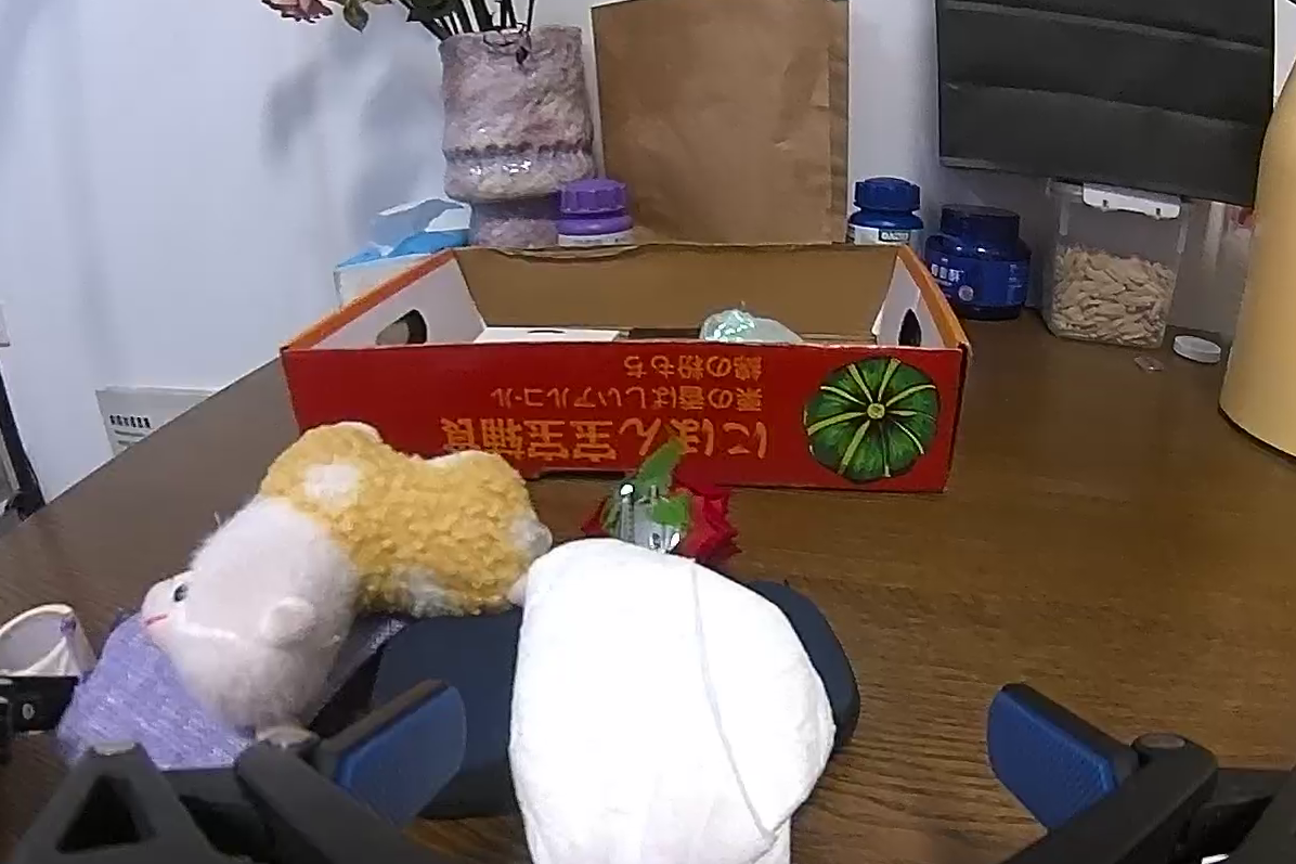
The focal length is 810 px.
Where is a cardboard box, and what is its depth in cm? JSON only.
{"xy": [591, 360], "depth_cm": 34.0}
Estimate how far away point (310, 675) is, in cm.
20.4
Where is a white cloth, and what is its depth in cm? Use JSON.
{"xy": [669, 718], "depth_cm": 18.7}
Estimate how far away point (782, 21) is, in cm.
54.8
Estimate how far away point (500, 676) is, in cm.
21.7
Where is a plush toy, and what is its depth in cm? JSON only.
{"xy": [349, 527], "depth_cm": 23.0}
